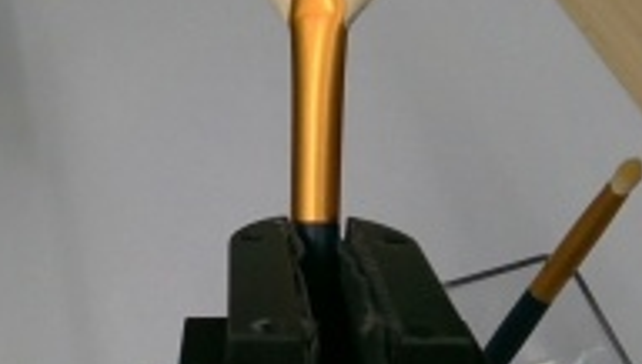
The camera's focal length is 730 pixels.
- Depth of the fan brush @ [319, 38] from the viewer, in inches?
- The range from the camera to the fan brush @ [319, 38] is 3.6 inches.
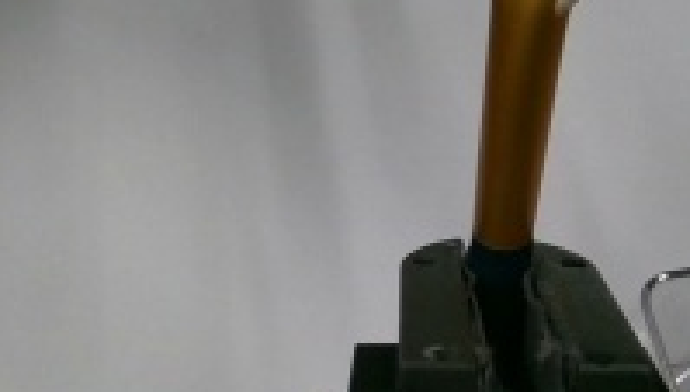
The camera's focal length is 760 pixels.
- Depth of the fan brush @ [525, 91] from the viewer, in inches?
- The range from the camera to the fan brush @ [525, 91] is 3.2 inches.
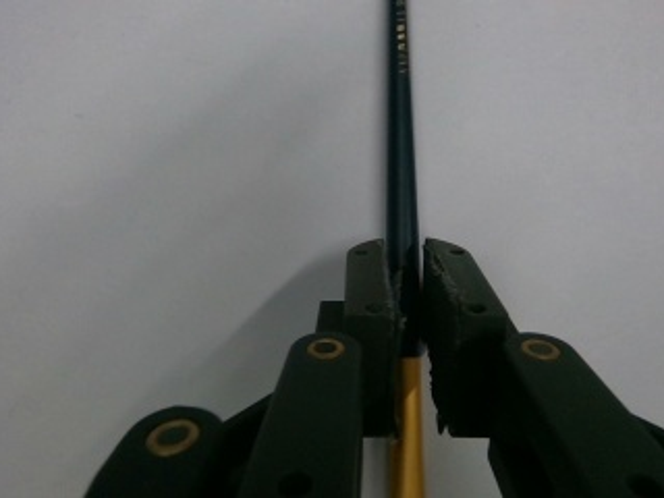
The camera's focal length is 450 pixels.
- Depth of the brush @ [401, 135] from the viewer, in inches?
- The range from the camera to the brush @ [401, 135] is 4.5 inches.
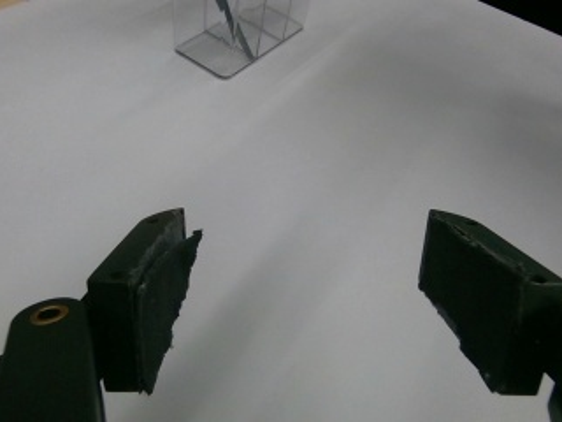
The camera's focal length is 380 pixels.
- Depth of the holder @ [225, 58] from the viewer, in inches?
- The range from the camera to the holder @ [225, 58] is 12.3 inches.
